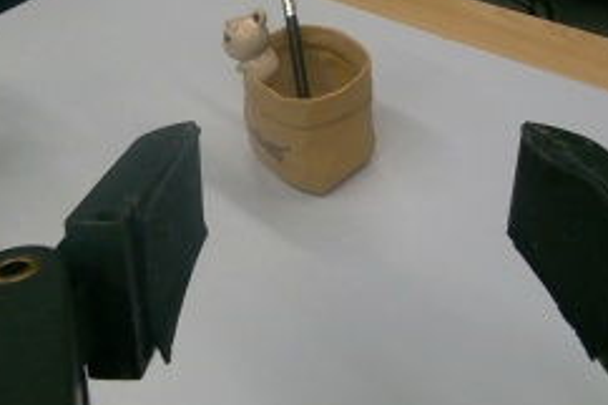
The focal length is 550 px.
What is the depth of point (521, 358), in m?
0.253
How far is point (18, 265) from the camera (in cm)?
6.9
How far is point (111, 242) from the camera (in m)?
0.070
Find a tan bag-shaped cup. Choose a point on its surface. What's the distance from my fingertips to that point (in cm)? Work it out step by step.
Where the fingertips would meet: pixel (353, 182), depth ≈ 11.2 cm
Tan bag-shaped cup: pixel (310, 134), depth ≈ 30.1 cm
Forward = object depth - fingertip depth = 30.1 - 11.2 = 18.9 cm
Right of the fingertips ≈ -0.8 cm
Down from the fingertips ≈ -1.3 cm
Total distance = sqrt(forward^2 + right^2 + down^2) = sqrt(18.9^2 + (-0.8)^2 + (-1.3)^2) = 19.0 cm
